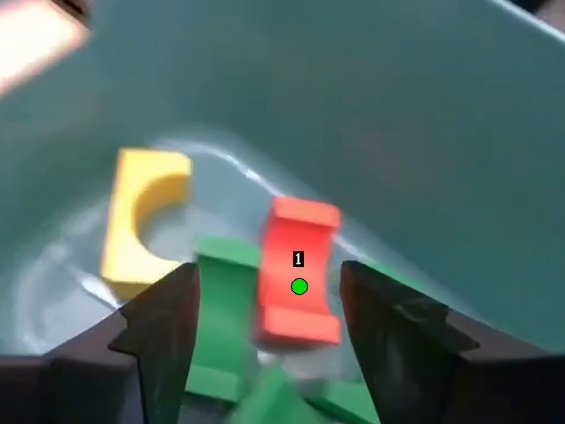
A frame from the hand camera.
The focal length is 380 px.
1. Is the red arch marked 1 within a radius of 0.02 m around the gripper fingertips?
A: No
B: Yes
A
